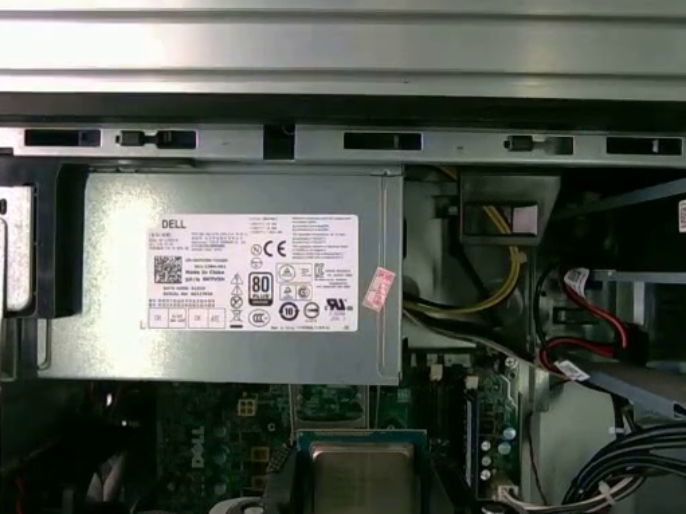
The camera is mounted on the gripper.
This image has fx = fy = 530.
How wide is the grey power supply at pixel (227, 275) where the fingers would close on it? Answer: 7.7 cm
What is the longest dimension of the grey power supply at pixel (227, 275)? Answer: 11.6 cm
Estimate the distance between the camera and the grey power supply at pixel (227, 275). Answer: 19.4 cm
